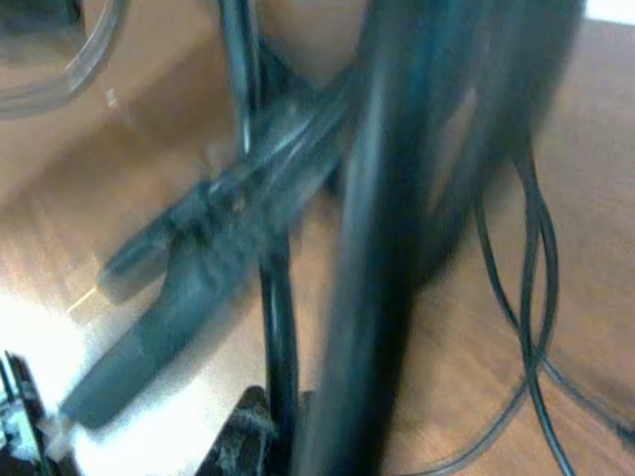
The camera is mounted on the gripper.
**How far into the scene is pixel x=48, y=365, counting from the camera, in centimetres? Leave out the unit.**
55.8

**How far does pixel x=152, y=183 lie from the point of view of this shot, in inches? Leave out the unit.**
28.0

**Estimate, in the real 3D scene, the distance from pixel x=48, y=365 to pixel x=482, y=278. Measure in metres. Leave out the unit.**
0.480

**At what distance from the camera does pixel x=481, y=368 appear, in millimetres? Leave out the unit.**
392

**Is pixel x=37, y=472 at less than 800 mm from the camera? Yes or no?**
Yes

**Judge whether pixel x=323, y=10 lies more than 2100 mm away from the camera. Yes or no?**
No

